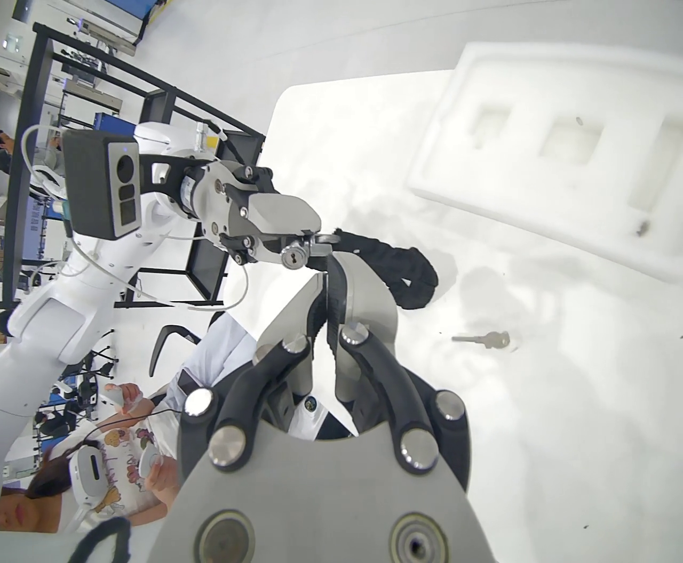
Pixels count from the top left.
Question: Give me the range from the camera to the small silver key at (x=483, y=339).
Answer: Its depth is about 322 mm.

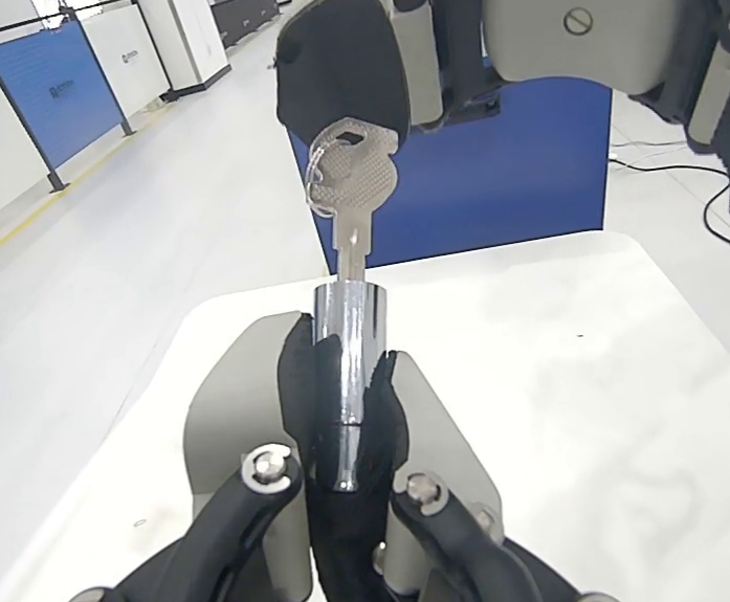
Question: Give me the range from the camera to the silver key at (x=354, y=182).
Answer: Its depth is about 149 mm.

